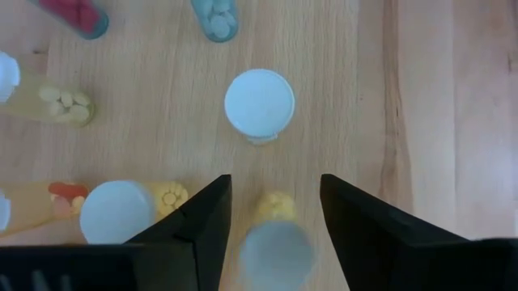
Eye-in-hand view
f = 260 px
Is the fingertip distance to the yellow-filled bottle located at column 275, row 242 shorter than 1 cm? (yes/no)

No.

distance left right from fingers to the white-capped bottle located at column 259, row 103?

Left 1.0 cm.

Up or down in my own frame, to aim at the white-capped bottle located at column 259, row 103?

Up.

